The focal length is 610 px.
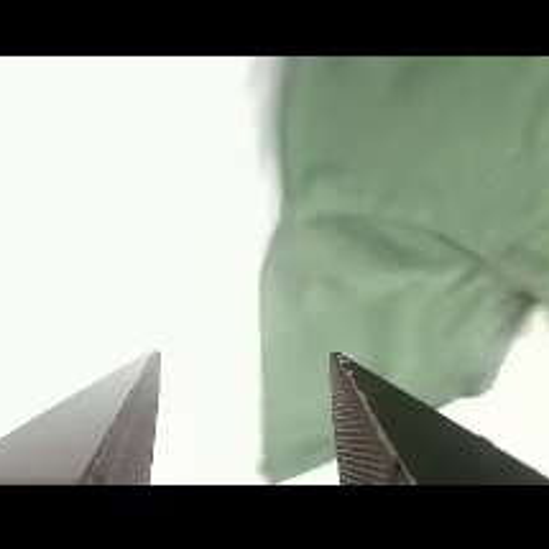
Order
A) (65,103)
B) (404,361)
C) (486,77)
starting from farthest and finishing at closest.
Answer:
(404,361), (486,77), (65,103)

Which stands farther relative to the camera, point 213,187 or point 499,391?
point 499,391

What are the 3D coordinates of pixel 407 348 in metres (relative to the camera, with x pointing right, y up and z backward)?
(0.077, -0.043, -0.356)

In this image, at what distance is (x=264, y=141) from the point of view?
0.728 feet

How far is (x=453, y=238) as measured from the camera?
31.2cm

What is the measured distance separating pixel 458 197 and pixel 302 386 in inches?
5.01

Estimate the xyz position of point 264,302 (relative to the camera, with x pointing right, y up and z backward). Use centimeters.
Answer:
(-0.5, -1.3, -27.8)

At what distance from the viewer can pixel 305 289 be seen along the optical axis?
0.936 feet

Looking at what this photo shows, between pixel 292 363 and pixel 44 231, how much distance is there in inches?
6.06

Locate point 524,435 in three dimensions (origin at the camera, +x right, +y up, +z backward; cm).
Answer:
(21.3, -13.8, -52.9)

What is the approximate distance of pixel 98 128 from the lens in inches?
7.46

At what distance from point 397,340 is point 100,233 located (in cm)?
19.3

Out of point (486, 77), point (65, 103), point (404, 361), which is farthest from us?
point (404, 361)

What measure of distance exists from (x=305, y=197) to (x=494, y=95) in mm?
91

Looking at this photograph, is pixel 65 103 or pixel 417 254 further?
pixel 417 254

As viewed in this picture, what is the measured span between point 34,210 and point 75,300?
0.141 ft

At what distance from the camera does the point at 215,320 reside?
0.269 meters

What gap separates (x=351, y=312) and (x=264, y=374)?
54 mm

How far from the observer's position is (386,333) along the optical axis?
33.7 cm

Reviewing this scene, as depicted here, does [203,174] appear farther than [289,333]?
No

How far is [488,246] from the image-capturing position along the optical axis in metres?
0.330

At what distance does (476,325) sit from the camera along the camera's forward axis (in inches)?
14.79

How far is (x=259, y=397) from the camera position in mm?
321
